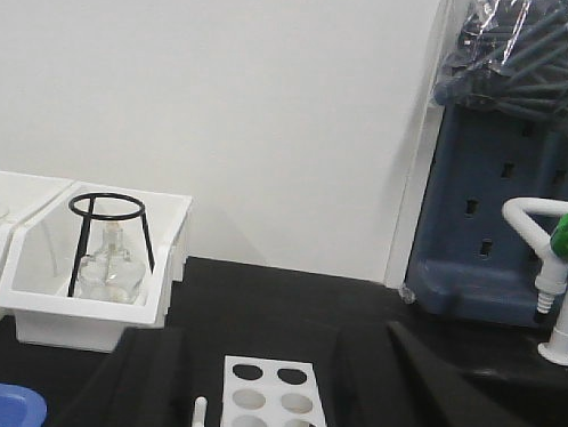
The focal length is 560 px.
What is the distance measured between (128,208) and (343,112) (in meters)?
0.314

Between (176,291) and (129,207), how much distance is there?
0.446 feet

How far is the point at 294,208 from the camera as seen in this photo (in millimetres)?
810

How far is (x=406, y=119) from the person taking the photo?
30.31 inches

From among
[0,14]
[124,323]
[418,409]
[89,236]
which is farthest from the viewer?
[0,14]

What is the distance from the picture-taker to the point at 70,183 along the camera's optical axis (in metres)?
0.736

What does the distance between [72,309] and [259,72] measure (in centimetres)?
39.0

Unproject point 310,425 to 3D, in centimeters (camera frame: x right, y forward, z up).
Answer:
(1.8, 37.8, -14.1)

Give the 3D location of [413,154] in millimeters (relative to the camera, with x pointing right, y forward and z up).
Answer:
(176, 781, 80)

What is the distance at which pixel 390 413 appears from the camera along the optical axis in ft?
0.282

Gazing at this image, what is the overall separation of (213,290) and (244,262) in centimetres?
10.8

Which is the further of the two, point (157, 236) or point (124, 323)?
point (157, 236)

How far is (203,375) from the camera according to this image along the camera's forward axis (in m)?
0.564

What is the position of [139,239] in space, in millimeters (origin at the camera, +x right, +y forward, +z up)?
(-166, 646, -30)

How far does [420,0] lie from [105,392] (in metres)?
0.728

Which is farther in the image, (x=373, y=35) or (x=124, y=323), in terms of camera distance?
(x=373, y=35)

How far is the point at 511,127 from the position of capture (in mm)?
738

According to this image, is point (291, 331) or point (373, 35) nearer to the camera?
point (291, 331)

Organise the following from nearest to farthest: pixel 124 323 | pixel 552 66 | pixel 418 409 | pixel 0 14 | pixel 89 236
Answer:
1. pixel 418 409
2. pixel 124 323
3. pixel 89 236
4. pixel 552 66
5. pixel 0 14

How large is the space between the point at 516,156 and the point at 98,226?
0.528 m

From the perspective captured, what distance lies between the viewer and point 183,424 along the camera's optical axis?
0.099 metres

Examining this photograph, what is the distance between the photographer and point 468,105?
67.4cm

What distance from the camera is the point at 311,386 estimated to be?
1.360 ft
